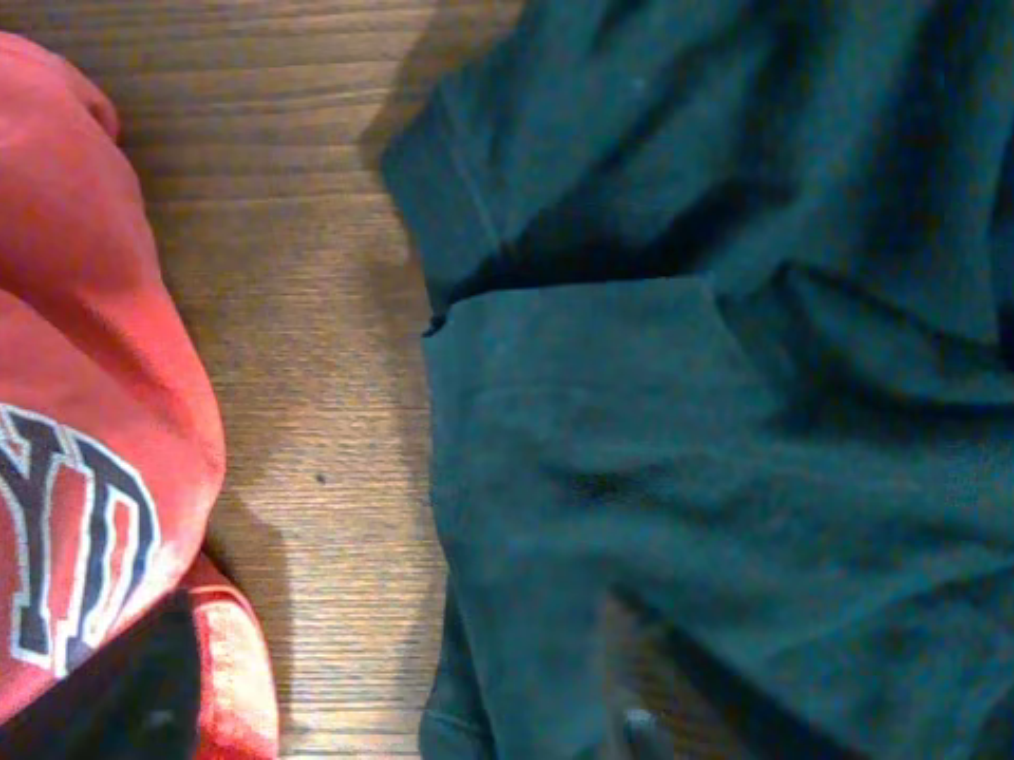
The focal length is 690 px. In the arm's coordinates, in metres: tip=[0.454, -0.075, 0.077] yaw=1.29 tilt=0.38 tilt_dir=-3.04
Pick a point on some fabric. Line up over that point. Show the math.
Fabric: pixel (734, 191)
Going straight down, the gripper lands at: (447, 484)
Offset right in the image ≈ 0.065 m
Offset up in the image ≈ 0.072 m
Image right, in the arm's axes = (cos(yaw), sin(yaw)) = (cos(1.29), sin(1.29)) = (0.277, 0.961)
Image up, in the arm's axes = (-sin(yaw), cos(yaw)) = (-0.961, 0.277)
Move = offset right × image right + offset up × image up = 0.065 × (0.277, 0.961) + 0.072 × (-0.961, 0.277) = (-0.051, 0.082) m
Target = tip + move = (0.454, -0.075) + (-0.051, 0.082) = (0.403, 0.007) m
Length of the move = √((-0.051)² + 0.082²) = 0.097 m
Lined up to begin with (within 0.02 m)? 0.097 ≥ 0.02, so no
